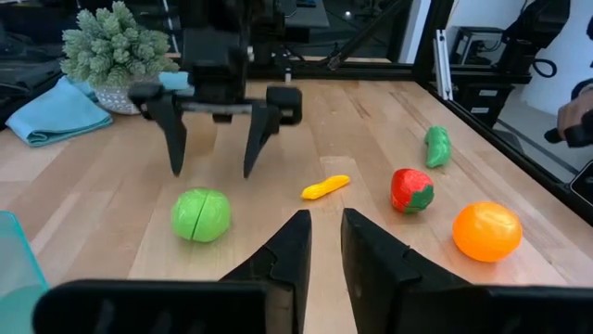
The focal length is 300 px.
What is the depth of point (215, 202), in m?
0.267
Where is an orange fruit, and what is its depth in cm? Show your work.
Position in the image: (486, 225)
Edges: (487, 202), (487, 262)
Size in pixels = 262 - 202 = 60 px
Actual size ≈ 5.2 cm
Distance from the camera = focal length * actual size / size in pixels = 300 * 5.2 / 60 = 26.0 cm
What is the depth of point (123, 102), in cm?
44.2
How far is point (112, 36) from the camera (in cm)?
40.2
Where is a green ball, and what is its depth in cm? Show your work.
Position in the image: (200, 212)
Edges: (171, 215), (230, 215)
Size in pixels = 230 - 171 = 59 px
Actual size ≈ 5.0 cm
Distance from the camera = focal length * actual size / size in pixels = 300 * 5.0 / 59 = 25.4 cm
